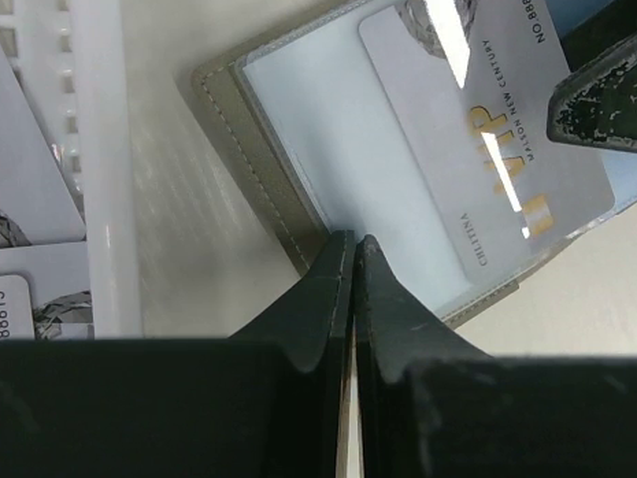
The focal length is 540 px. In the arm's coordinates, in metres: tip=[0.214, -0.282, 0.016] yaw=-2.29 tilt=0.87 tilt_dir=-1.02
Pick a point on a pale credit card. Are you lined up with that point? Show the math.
Pale credit card: pixel (467, 55)
Where the gripper would land, going straight down: (348, 247)
Gap right in the picture ~ 0.033 m
Gap up in the picture ~ 0.054 m
Picture right, in the arm's axes = (cos(yaw), sin(yaw)) = (cos(-2.29), sin(-2.29)) = (-0.659, -0.752)
Picture up, in the arm's axes = (-sin(yaw), cos(yaw)) = (0.752, -0.659)
Move = gap right * picture right + gap up * picture up = 0.033 * (-0.659, -0.752) + 0.054 * (0.752, -0.659) = (0.019, -0.060) m
Goal = tip + move = (0.214, -0.282) + (0.019, -0.060) = (0.233, -0.342) m
Length of the move = sqrt(0.019**2 + (-0.060)**2) = 0.063 m
Lined up (within 0.02 m)? 0.063 >= 0.02, so no
